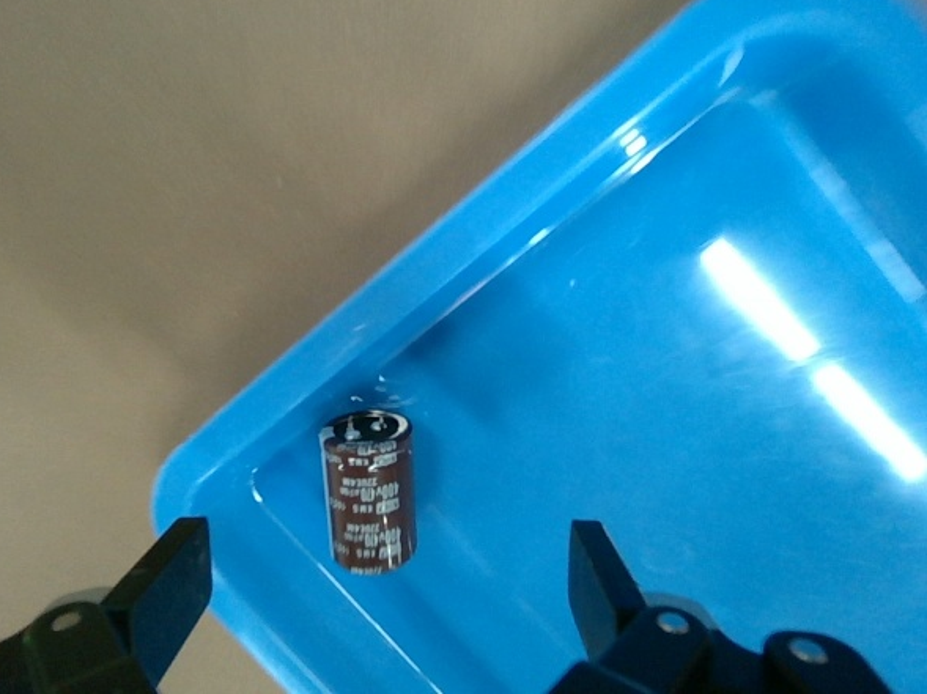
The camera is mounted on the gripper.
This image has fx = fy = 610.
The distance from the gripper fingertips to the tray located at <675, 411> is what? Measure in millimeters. My estimate: 97 millimeters.
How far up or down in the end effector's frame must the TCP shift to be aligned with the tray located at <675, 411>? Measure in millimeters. Shift 32 millimeters up.
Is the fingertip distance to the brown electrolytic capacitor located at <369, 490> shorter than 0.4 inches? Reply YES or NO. NO
